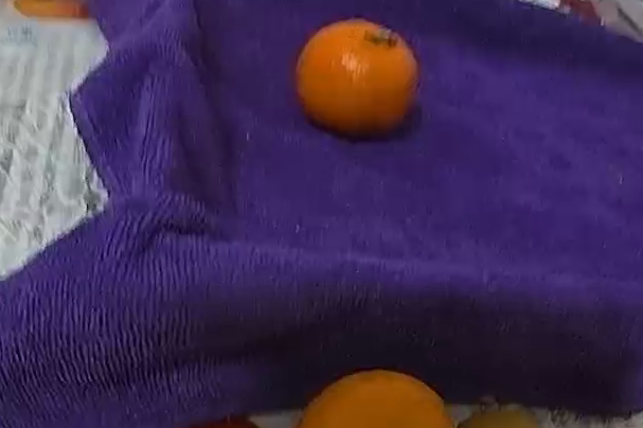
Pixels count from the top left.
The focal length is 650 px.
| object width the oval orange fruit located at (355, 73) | 4 cm. |
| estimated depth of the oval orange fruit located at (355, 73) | 21 cm. |
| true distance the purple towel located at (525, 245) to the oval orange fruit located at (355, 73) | 8 cm. |
